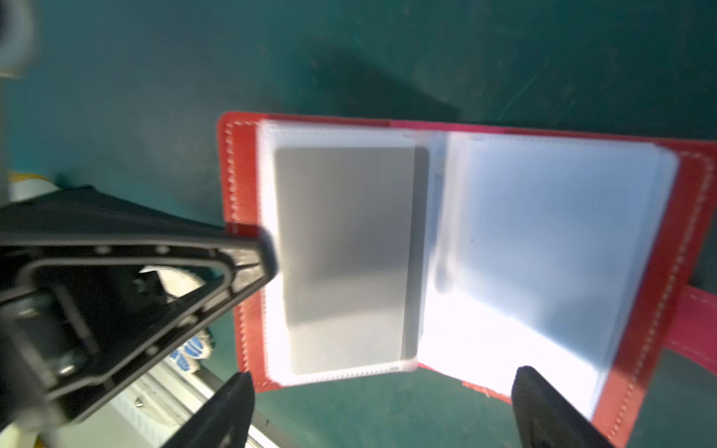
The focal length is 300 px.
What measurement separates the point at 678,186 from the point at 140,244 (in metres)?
0.167

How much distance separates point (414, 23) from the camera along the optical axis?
11.2 cm

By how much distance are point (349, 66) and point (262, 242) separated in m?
0.077

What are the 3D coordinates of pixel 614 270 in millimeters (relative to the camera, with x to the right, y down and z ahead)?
(83, 14, 95)

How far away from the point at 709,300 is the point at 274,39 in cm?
18.7

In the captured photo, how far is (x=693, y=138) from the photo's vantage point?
3.29 inches

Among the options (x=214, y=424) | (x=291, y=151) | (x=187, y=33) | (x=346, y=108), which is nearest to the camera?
(x=214, y=424)

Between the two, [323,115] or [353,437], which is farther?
[353,437]

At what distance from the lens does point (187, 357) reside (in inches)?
9.32

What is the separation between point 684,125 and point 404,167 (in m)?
0.083

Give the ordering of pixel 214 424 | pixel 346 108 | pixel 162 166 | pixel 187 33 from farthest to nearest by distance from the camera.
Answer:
pixel 162 166 → pixel 187 33 → pixel 346 108 → pixel 214 424

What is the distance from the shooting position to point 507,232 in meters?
0.107

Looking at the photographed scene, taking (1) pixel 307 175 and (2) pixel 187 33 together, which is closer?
(1) pixel 307 175

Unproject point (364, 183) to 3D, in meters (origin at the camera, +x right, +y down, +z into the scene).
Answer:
(0.002, -0.013, 0.106)

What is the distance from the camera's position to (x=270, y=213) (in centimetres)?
10.5

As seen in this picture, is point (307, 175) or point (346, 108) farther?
point (346, 108)

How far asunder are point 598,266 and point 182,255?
0.457 ft

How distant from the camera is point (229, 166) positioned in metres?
0.102

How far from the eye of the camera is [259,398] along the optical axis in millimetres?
217

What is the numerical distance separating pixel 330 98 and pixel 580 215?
10.6 centimetres

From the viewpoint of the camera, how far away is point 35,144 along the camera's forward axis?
0.926ft

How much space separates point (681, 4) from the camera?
7.9 centimetres

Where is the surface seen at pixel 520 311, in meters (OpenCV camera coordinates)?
(0.061, 0.031, 0.111)
